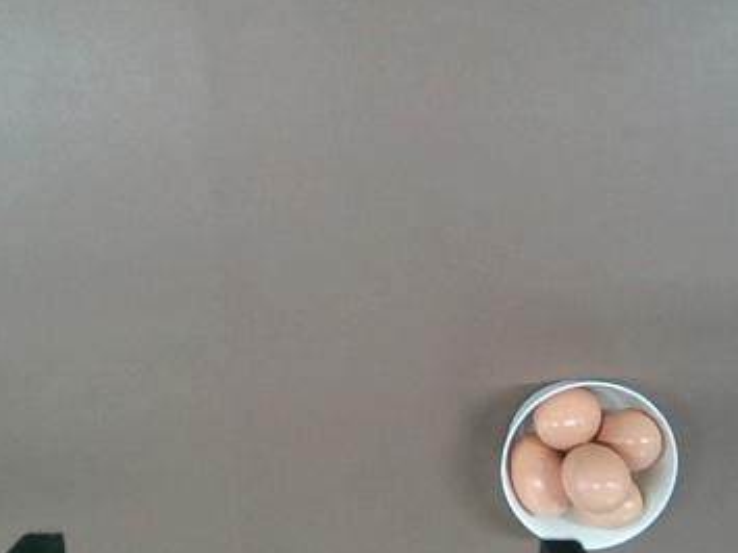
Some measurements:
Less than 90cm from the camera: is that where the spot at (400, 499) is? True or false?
true
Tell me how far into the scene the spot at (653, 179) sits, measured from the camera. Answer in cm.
55.4
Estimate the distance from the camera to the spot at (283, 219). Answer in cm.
56.1
